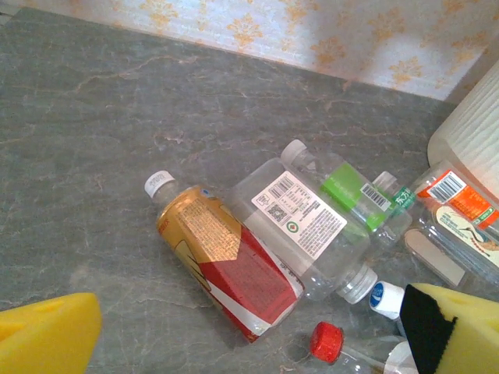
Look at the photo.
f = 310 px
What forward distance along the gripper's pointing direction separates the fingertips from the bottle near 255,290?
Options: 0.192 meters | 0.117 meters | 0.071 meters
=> 0.117 meters
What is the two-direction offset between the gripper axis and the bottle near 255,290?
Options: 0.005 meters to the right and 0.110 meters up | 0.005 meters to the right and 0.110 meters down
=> 0.005 meters to the right and 0.110 meters down
